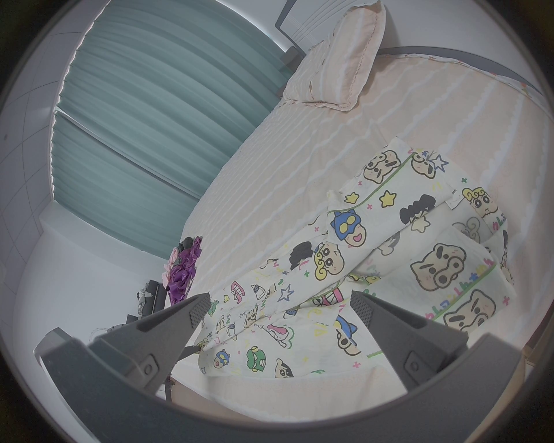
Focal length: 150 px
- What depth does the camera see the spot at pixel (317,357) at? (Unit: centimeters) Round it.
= 14
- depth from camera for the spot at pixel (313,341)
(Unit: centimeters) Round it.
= 15
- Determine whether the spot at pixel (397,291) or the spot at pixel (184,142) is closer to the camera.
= spot at pixel (397,291)
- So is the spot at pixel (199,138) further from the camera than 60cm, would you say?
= Yes
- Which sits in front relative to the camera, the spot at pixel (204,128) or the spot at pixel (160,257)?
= spot at pixel (204,128)
